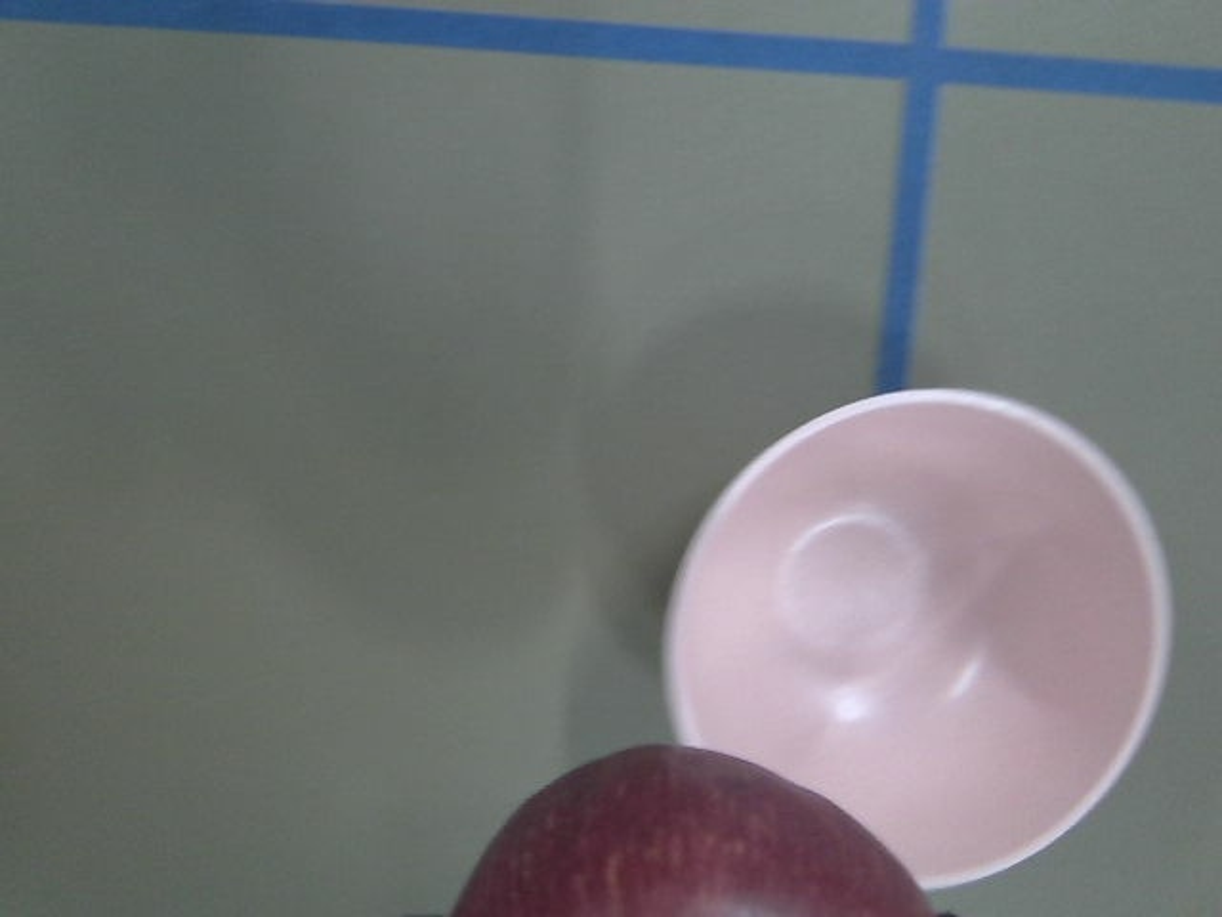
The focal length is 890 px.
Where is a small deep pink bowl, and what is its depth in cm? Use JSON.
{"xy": [919, 621], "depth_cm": 25.9}
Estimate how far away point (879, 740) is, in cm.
25.6
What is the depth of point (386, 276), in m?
0.253
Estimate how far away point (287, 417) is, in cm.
25.6
